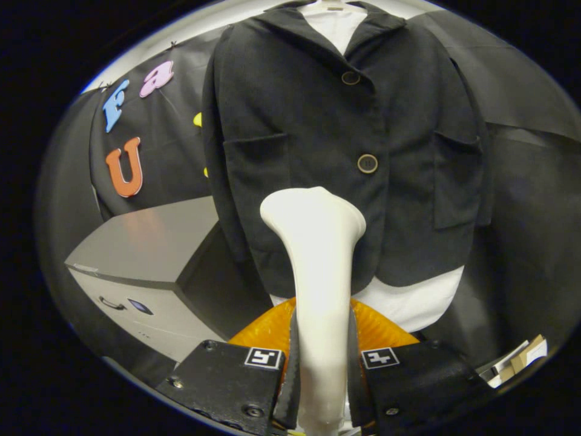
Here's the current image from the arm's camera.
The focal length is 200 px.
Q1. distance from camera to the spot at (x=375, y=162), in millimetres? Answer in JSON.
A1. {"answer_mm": 198}

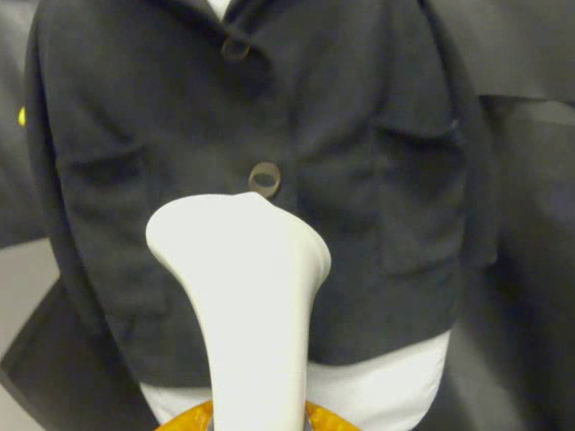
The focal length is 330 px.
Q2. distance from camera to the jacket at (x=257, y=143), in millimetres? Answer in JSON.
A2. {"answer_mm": 227}

